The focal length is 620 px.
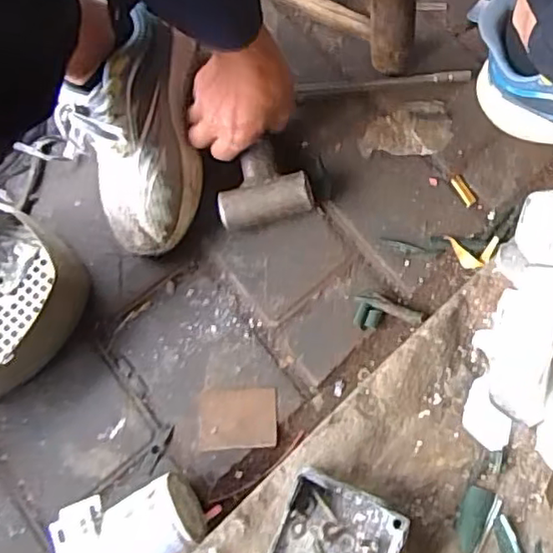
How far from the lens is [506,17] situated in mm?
456

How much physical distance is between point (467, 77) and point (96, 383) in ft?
1.633

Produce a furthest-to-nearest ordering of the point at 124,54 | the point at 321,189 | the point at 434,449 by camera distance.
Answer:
1. the point at 321,189
2. the point at 124,54
3. the point at 434,449

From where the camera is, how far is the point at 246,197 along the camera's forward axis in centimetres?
64.1

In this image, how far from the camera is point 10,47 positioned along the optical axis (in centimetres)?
44.1

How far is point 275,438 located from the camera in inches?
24.79

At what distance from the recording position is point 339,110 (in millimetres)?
683

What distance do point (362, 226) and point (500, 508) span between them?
320 millimetres

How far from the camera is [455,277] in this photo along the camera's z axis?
623mm

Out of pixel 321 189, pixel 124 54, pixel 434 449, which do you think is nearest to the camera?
pixel 434 449

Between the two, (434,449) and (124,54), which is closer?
(434,449)

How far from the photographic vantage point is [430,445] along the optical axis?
42.7cm

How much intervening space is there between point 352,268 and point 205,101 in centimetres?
22.3

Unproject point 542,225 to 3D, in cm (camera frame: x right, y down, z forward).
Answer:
(15.1, -2.9, 33.3)

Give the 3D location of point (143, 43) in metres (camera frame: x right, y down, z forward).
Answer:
(-0.123, -0.224, 0.597)

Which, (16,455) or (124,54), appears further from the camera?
(16,455)

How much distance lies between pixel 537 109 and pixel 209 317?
0.380 meters

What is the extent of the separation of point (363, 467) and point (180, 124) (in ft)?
1.266

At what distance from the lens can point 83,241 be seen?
2.325ft

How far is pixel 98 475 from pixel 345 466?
1.002ft

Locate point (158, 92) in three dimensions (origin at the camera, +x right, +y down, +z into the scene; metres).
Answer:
(-0.113, -0.186, 0.628)

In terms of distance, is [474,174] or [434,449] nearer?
[434,449]

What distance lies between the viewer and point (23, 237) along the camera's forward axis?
0.706 metres
